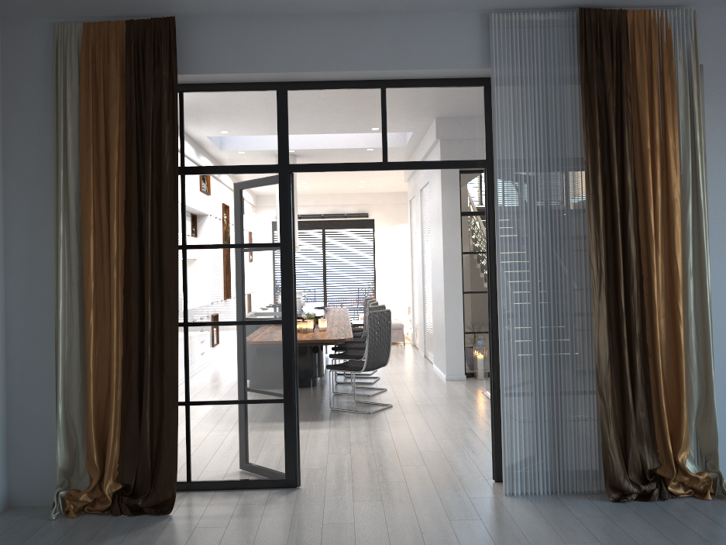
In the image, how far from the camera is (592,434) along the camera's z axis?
4.36 meters

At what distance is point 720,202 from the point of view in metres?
4.44

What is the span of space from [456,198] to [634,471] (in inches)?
199

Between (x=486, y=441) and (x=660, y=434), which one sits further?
(x=486, y=441)

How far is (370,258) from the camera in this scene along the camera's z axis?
1732cm

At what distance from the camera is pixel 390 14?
4.37 meters

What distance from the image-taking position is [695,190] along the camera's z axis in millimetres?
4373

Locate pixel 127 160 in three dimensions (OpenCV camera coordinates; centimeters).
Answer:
(-147, -70, 425)

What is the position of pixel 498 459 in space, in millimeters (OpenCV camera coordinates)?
(900, 1240, 4611)

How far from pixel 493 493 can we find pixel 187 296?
7.72 ft

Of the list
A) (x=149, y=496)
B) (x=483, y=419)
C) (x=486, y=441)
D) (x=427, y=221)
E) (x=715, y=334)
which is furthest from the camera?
(x=427, y=221)

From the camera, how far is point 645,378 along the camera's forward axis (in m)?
4.31

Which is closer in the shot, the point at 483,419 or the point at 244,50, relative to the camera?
the point at 244,50

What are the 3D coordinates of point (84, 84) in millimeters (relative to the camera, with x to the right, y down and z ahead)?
(-1752, -1182, 4258)

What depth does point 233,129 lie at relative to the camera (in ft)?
15.0

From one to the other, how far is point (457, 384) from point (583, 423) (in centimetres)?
412

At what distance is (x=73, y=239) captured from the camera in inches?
167

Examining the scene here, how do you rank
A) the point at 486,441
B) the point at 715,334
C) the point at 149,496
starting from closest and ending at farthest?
1. the point at 149,496
2. the point at 715,334
3. the point at 486,441

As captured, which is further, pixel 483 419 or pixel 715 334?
pixel 483 419

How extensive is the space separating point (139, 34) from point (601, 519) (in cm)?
398

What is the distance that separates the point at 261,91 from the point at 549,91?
1.88 metres

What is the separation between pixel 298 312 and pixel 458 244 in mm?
2205

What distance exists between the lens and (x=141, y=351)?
13.9ft
